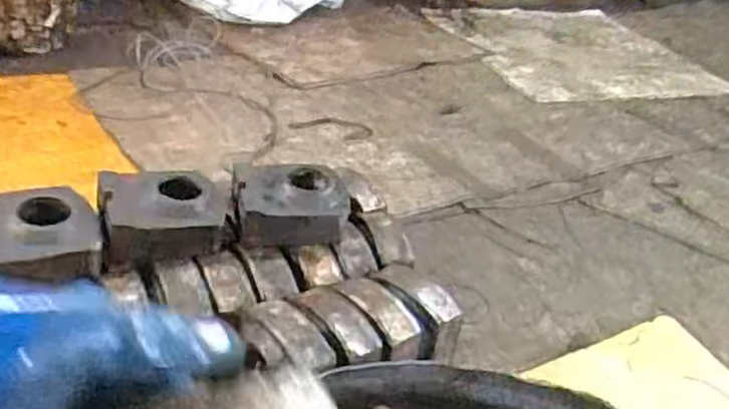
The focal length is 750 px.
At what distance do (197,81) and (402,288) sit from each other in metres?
1.491

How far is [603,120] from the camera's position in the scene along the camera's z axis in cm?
248.6

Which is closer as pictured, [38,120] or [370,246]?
[370,246]

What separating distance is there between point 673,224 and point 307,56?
56.52 inches

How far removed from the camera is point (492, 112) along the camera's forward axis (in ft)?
8.312

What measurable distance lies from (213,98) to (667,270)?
1.442 metres

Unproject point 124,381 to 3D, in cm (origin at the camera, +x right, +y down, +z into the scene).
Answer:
(-10.4, 7.6, 32.2)

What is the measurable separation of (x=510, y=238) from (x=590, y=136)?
0.750 meters

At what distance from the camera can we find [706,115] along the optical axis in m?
2.667

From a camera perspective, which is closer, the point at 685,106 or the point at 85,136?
the point at 85,136

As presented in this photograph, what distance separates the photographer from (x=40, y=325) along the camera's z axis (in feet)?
1.018

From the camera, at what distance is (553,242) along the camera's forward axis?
1.760 metres

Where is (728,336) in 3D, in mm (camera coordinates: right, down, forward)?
(755, 274, 1548)

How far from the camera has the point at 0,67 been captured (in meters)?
2.370

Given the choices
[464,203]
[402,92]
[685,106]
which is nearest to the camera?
[464,203]

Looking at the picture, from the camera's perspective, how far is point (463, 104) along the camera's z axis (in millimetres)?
2525

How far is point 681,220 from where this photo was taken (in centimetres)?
200.2

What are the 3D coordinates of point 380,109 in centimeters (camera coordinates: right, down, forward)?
(4.9, -29.9, 235.5)

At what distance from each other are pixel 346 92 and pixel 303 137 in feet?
1.314

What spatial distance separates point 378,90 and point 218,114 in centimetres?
56.5

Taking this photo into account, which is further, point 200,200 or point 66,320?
point 200,200

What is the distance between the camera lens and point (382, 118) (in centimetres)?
231.6

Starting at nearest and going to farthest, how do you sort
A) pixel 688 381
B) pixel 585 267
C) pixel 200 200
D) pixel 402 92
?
pixel 200 200, pixel 688 381, pixel 585 267, pixel 402 92
